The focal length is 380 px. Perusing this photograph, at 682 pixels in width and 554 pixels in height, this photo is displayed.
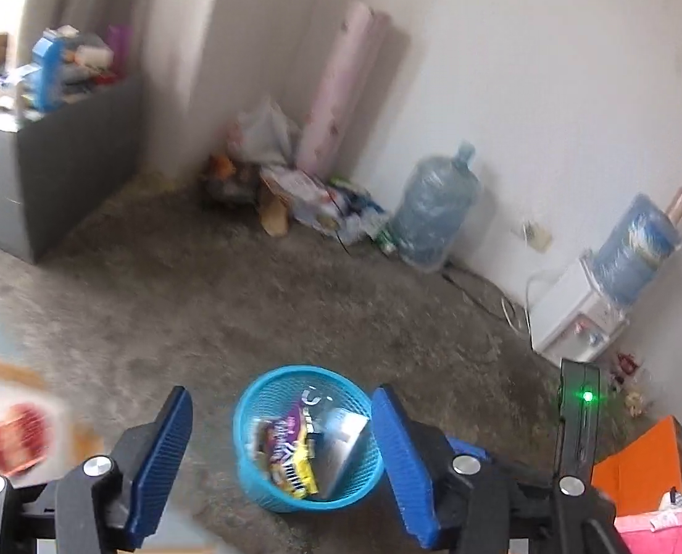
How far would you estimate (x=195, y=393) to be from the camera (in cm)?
74.4

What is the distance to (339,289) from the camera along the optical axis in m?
1.173

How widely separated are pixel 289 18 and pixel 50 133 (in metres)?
0.992

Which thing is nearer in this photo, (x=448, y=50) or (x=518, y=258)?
(x=448, y=50)

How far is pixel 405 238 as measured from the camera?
1.409 meters

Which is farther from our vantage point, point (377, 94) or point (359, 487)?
point (377, 94)

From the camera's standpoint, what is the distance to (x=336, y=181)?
1.579 meters

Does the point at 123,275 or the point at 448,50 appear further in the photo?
the point at 448,50

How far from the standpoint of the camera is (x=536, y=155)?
1.316m

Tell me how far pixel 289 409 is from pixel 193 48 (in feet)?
3.513

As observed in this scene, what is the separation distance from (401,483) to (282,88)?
166.1 centimetres

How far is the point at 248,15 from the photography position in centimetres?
103.1

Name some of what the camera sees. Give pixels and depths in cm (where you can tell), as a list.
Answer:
- concrete floor (171, 314): 86.5 cm
- small orange box (646, 463)
- bin (282, 503): 50.9 cm
- silvery packet (347, 441): 62.3 cm

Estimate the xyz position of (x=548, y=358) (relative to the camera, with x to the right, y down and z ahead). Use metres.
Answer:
(0.880, 0.319, 1.396)

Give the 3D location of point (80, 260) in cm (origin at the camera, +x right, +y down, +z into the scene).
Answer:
(-70.0, -5.4, 85.5)

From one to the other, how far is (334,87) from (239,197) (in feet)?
1.793

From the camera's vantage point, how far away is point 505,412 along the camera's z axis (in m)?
1.071

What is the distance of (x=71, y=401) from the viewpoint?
0.598 metres
